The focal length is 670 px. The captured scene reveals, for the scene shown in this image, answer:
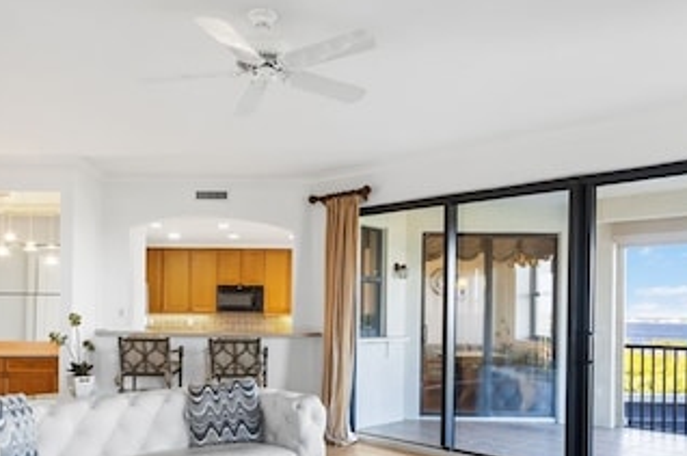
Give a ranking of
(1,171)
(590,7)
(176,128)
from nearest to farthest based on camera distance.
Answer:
(590,7), (176,128), (1,171)

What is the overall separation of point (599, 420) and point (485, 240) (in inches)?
91.4

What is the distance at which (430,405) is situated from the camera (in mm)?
7372

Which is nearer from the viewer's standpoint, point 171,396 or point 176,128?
point 171,396

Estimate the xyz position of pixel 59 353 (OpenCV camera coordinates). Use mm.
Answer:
(-2730, 1208, 6211)

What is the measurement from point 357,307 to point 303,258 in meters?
0.87

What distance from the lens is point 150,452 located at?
3792mm

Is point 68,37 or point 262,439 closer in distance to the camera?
point 68,37

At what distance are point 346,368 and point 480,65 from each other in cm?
337

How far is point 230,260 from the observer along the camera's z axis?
11.1m

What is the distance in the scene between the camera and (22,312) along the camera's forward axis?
705cm

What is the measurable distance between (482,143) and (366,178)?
4.43 ft

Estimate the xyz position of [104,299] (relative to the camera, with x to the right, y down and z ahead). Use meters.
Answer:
(-2.48, 0.75, 6.80)

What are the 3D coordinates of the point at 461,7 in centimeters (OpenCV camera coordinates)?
(51, -96, 319)

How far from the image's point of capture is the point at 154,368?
20.8ft

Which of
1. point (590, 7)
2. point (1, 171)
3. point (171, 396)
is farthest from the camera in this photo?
point (1, 171)

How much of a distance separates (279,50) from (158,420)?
223 cm

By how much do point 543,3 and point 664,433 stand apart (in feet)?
16.9

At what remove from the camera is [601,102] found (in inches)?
182

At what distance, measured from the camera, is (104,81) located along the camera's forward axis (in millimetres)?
4107

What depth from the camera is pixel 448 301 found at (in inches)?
240

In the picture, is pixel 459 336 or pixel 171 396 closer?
pixel 171 396

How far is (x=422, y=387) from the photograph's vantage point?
737cm
